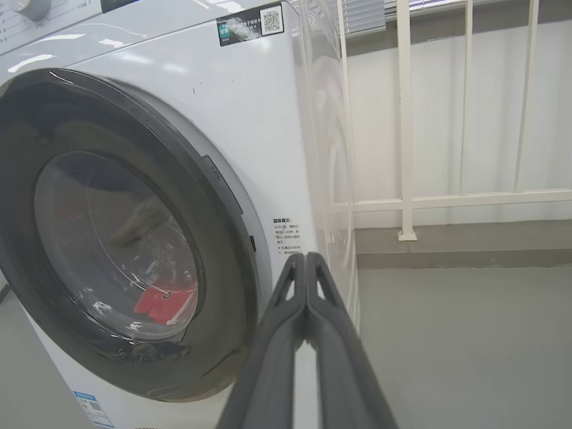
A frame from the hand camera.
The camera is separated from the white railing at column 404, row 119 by one hundred thirteen centimetres.
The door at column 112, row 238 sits fifty-three centimetres from the camera.
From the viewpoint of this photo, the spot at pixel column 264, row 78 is thirty centimetres away.
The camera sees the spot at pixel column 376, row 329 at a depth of eighty-three centimetres.
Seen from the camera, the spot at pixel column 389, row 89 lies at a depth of one hundred twenty-two centimetres.
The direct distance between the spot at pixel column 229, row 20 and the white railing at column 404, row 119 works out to ninety-nine centimetres.
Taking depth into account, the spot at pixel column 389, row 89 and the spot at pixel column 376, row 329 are ninety-five centimetres apart.
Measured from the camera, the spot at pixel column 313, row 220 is thirty-three centimetres away.
